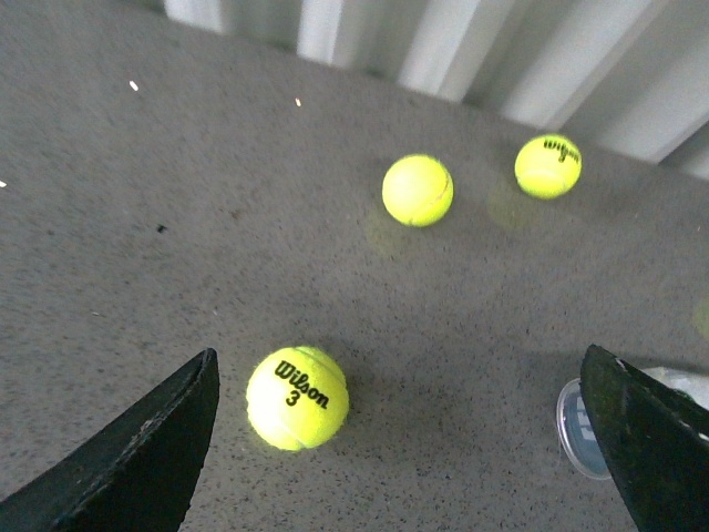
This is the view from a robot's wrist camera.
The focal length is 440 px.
Relative to the camera, point (67, 397) sits at a depth of 30 cm.
In this image, point (628, 20) is behind point (247, 362) by roughly 11 cm.
Looking at point (428, 402) and point (396, 79), the camera sits closer to point (428, 402).
Seen from the camera, point (98, 37) lies at a depth of 46 cm.
Seen from the camera, point (565, 223) lies at a depth of 51 cm.
The Euclidean distance from point (67, 397) to point (396, 79) measures 49 cm.
